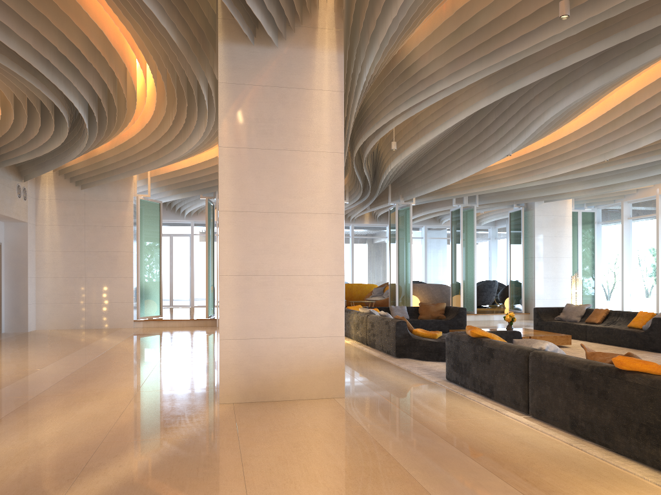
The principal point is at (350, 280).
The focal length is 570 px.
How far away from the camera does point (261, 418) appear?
496cm

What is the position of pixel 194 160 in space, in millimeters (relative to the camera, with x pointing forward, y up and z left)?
(13330, 2791, 3626)

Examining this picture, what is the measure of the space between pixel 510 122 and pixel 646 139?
2.49 meters

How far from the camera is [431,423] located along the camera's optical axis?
479 centimetres

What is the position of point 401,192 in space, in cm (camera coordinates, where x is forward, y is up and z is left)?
(1635, 252, -147)

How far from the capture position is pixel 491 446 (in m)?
4.11

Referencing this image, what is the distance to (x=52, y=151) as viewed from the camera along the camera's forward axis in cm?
1122

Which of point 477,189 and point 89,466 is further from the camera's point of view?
point 477,189

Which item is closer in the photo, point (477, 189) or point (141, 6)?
point (141, 6)

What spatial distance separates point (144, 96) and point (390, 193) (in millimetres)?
8602

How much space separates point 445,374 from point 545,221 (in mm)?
11290

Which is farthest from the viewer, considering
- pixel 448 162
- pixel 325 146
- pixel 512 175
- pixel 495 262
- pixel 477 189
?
pixel 495 262

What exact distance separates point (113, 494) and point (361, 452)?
160 centimetres

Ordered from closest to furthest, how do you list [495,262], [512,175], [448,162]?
1. [448,162]
2. [512,175]
3. [495,262]

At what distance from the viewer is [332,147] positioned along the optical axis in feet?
19.1

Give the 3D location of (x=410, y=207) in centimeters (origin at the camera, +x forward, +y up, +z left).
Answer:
(1642, 209, -174)

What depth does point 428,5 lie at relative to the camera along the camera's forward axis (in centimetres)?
557

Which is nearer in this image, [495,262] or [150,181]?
[150,181]

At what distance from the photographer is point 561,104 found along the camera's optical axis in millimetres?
7721

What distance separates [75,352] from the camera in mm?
9584

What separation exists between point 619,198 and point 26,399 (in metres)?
16.2

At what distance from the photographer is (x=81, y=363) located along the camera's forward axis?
8.37m

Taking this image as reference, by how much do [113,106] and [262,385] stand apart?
6393 millimetres
